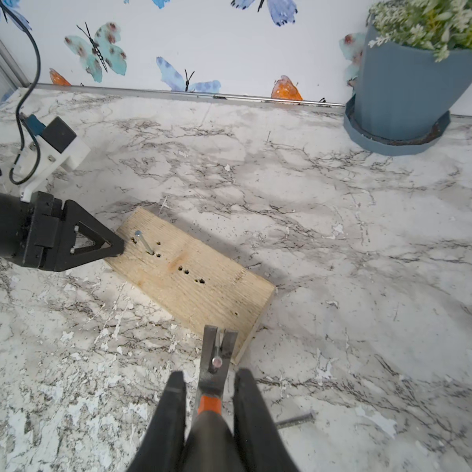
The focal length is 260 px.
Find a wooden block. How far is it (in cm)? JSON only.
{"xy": [207, 290], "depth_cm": 27.7}
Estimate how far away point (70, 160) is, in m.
0.285
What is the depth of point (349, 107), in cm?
40.8
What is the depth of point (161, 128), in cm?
48.5
